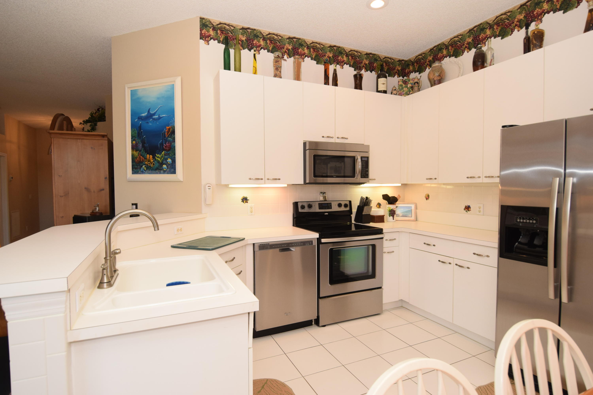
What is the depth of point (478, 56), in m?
2.792
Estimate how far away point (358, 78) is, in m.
3.379
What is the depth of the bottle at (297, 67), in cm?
312.5
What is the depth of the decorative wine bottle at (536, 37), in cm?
240.8
